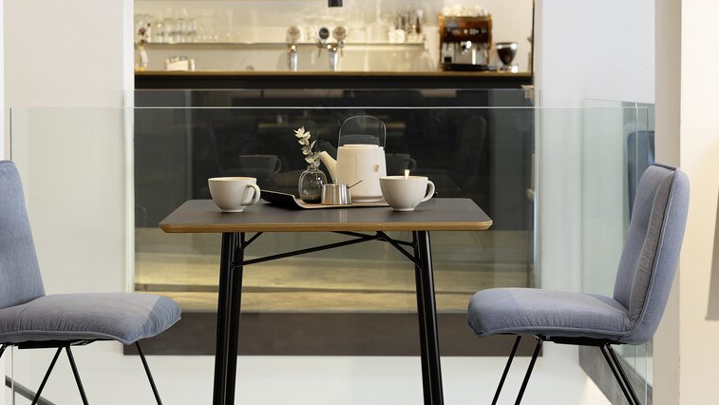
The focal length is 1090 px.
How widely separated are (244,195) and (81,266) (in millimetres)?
1287

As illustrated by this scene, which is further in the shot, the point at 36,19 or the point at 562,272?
the point at 36,19

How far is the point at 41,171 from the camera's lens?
371 cm

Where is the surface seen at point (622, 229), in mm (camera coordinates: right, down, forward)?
(943, 97, 4009)

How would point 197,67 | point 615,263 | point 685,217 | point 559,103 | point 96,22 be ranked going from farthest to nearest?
point 197,67 > point 559,103 > point 96,22 > point 615,263 > point 685,217

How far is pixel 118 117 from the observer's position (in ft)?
12.7

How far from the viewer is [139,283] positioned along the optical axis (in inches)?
162

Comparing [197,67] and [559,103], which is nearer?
[559,103]

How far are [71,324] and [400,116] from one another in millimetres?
1736

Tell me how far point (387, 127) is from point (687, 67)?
3.67 ft

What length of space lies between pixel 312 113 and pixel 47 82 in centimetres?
217

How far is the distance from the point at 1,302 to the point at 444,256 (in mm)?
1836

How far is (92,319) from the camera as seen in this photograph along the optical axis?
2.63 m

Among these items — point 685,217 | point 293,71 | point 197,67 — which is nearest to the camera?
point 685,217

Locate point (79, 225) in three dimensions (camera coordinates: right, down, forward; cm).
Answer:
(-100, 8, 386)

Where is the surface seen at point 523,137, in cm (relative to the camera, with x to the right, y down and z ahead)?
(61, -24, 411)

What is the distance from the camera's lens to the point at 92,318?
104 inches

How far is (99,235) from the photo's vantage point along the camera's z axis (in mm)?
3916

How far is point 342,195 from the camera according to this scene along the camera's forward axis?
2973mm

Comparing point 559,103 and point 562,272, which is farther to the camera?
point 559,103

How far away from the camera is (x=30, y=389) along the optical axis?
377 centimetres

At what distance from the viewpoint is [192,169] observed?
13.3ft

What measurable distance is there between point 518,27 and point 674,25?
25.7 feet
